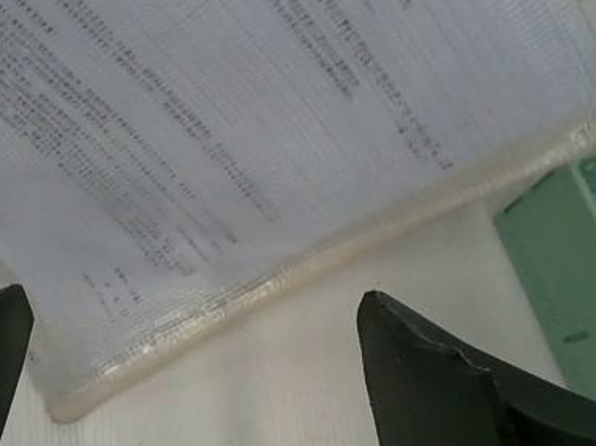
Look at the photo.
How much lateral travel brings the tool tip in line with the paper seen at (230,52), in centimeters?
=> About 1.0 centimeters to the right.
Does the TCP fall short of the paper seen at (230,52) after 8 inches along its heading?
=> nope
